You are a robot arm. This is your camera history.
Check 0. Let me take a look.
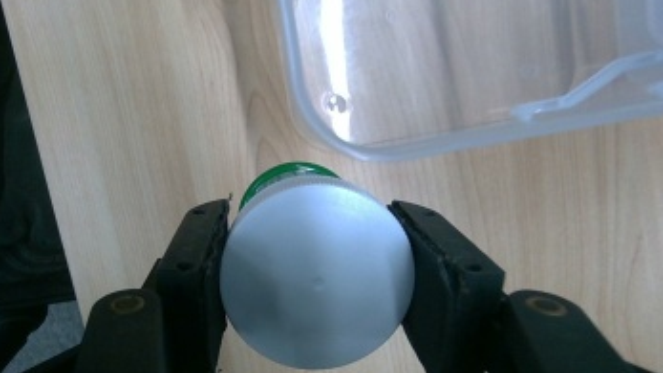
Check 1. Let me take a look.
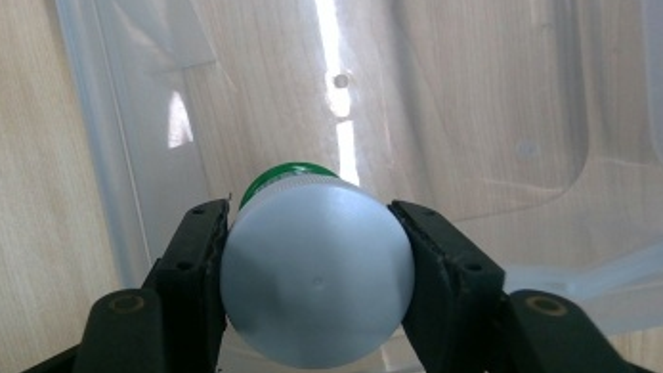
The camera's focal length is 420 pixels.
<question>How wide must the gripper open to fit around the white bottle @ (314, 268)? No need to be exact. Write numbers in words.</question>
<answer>Four centimetres.</answer>
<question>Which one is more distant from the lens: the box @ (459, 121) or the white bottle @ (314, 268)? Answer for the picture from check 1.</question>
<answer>The box.</answer>
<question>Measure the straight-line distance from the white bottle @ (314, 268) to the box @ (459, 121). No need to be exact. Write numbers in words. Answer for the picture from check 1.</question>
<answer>Fourteen centimetres.</answer>
